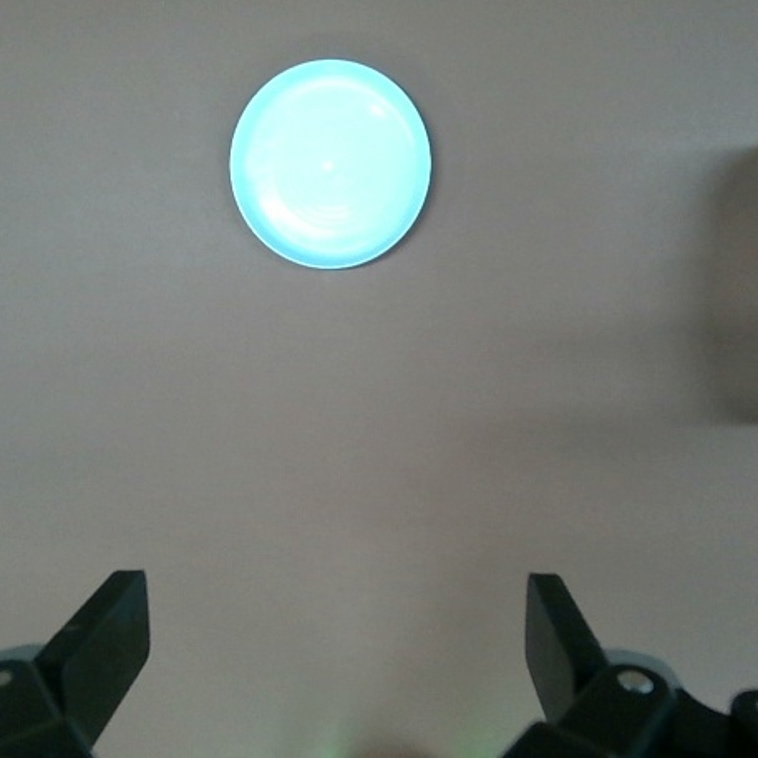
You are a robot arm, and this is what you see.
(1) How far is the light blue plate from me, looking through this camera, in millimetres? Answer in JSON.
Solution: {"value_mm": 594}
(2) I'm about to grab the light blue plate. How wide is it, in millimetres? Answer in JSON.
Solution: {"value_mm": 184}
